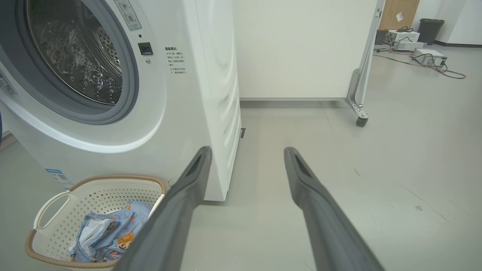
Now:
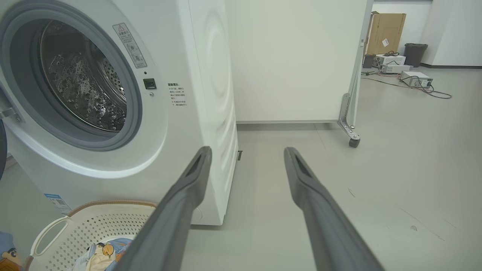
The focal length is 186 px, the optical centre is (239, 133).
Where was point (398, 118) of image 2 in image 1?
[409, 98]
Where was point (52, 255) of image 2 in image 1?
[55, 229]
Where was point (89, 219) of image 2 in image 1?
[91, 194]
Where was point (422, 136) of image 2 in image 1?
[433, 117]
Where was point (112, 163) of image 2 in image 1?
[111, 137]
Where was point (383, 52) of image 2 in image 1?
[396, 27]
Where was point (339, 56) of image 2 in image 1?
[352, 27]
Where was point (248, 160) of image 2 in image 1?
[251, 138]
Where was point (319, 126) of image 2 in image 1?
[325, 104]
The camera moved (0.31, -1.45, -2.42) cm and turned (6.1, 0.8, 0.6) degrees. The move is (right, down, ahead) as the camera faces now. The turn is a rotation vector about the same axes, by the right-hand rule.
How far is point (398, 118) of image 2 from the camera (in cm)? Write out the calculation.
In image 1: (409, 98)
Lens distortion: too large to triangulate
Estimated depth ≈ 112.5 cm
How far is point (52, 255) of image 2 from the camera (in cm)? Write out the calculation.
In image 1: (55, 229)
Lens distortion: too large to triangulate
Estimated depth ≈ 41.9 cm
